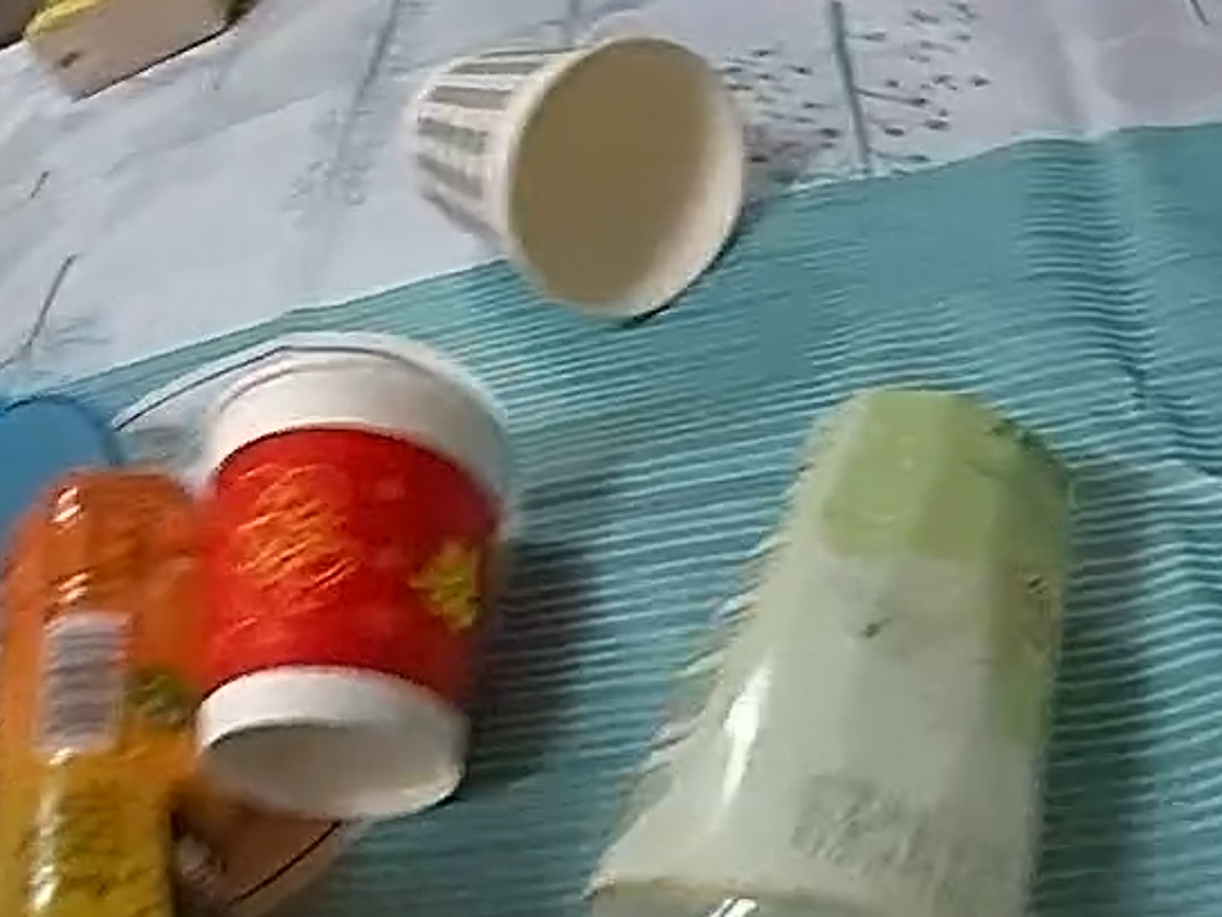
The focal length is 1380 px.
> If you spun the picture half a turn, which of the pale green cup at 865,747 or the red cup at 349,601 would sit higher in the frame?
the pale green cup
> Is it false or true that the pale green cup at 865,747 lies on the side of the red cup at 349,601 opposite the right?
false
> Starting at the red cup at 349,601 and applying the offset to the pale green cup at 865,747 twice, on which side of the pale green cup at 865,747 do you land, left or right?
right
